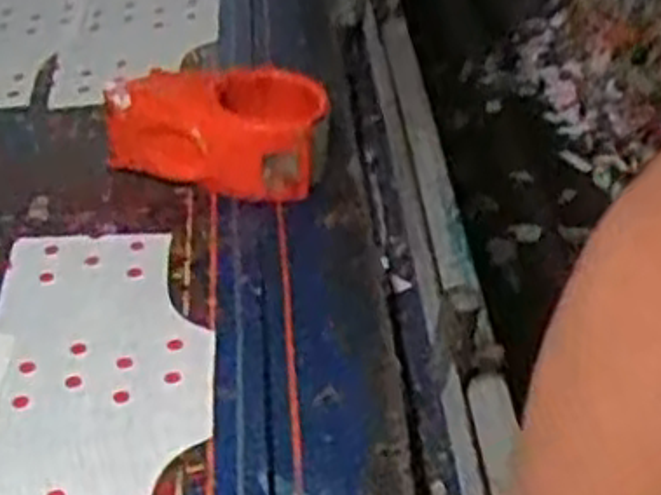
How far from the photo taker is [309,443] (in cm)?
60.7

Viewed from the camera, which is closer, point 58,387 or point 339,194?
point 58,387

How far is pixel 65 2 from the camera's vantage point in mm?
1010

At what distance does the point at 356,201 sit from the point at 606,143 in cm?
169.2

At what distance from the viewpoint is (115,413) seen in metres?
0.616

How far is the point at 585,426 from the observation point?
13.17 inches

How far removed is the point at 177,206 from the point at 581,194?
1.624 metres

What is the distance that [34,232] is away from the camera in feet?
2.438

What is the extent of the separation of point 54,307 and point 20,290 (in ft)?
0.091

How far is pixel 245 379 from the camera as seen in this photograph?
0.634 meters

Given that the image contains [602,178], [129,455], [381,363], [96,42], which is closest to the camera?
[129,455]

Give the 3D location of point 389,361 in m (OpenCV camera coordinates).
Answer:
(0.035, 0.067, 0.662)

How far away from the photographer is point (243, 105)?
77.2cm

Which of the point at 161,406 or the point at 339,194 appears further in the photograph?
the point at 339,194

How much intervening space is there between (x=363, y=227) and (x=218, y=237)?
0.342 feet

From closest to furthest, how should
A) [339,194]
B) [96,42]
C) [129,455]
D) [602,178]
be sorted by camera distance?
1. [129,455]
2. [339,194]
3. [96,42]
4. [602,178]

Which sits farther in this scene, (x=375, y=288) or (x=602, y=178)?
(x=602, y=178)

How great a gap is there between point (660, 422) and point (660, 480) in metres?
0.017

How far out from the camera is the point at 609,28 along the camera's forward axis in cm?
261.3

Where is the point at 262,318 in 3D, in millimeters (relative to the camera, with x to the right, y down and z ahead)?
(-41, 43, 681)

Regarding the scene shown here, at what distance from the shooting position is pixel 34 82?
915 millimetres

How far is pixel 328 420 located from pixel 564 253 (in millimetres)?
1573

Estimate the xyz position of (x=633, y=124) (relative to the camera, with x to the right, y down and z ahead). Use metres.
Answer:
(0.633, -0.256, 2.412)
